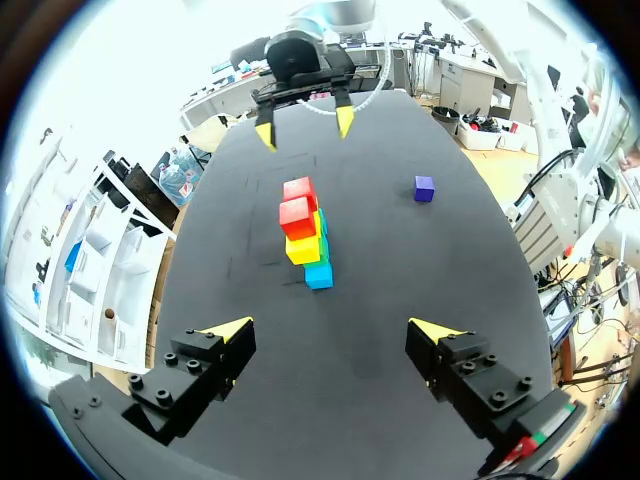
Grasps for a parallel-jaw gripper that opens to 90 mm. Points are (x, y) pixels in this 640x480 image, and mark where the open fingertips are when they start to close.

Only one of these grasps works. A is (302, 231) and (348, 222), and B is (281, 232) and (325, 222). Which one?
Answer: B

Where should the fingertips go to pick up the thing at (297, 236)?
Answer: [[273, 226], [333, 212]]

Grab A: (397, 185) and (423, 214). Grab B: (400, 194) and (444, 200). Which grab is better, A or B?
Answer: B

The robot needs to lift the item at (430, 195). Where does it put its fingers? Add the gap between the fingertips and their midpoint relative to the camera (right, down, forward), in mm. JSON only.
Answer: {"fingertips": [[407, 191], [436, 194]], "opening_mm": 53, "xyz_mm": [159, -88, 328]}

